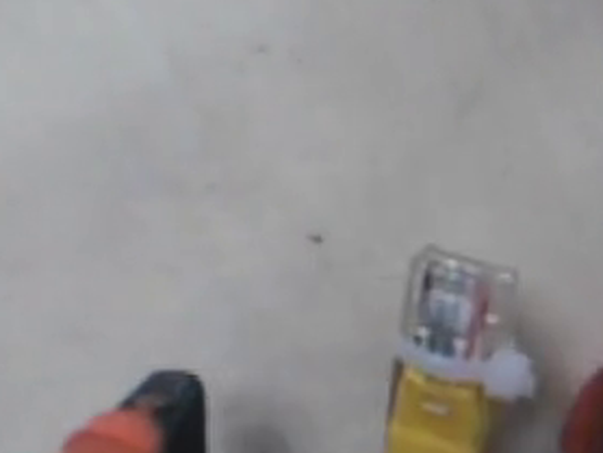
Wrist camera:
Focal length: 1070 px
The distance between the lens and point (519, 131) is 12.4cm.
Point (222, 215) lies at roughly 13.3cm from the camera.
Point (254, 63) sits 12.8cm from the camera.
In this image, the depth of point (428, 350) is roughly 11.7cm.
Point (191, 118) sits 13.1cm from the camera.
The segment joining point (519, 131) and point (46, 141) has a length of 5.8cm.
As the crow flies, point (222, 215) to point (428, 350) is 3.2cm.
